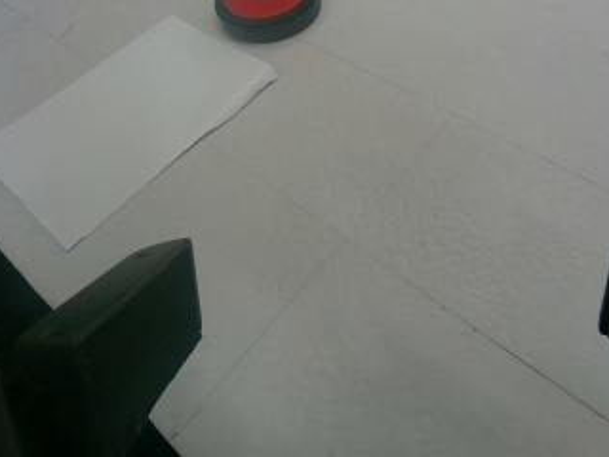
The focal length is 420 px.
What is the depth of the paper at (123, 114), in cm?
24.3
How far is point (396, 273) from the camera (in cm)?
18.3
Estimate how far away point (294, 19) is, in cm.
25.5
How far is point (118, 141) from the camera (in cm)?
23.4
